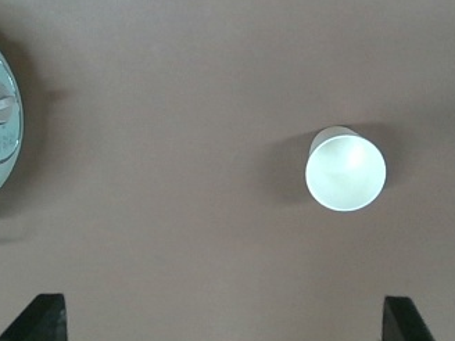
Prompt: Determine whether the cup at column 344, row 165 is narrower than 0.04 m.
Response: no

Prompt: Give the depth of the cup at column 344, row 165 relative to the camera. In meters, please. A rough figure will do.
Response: Estimated at 0.51 m.

